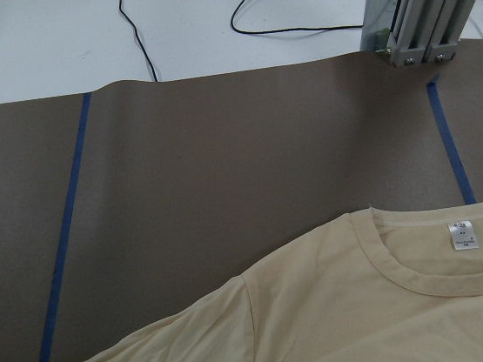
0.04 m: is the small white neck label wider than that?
no
